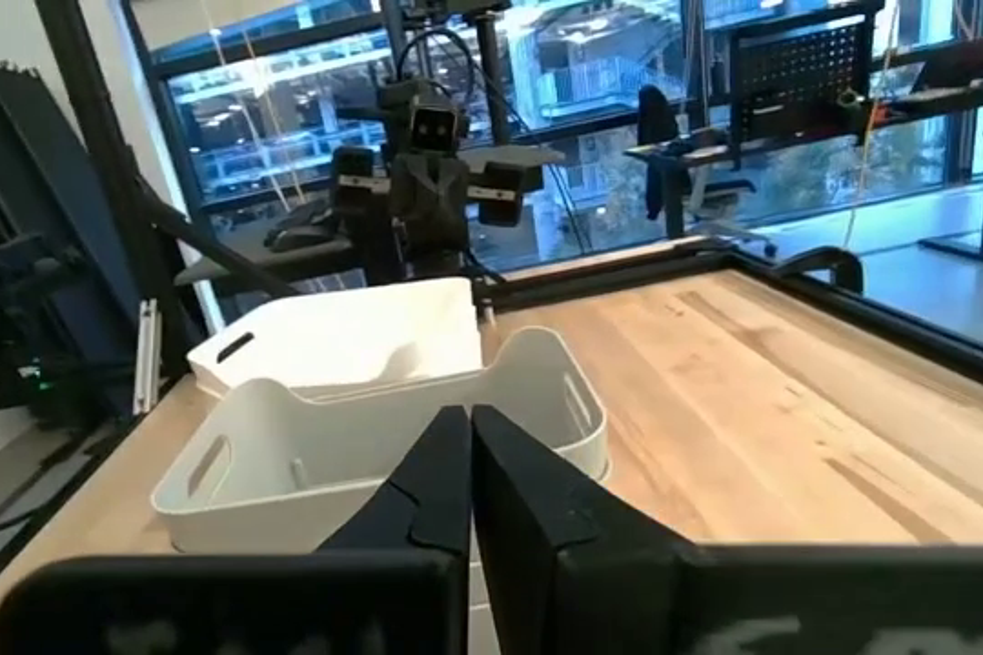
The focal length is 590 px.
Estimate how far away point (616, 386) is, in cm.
52.1
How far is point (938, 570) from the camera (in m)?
0.035
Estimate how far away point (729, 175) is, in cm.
330.1
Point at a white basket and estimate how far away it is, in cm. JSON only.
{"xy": [341, 342], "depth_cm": 50.8}
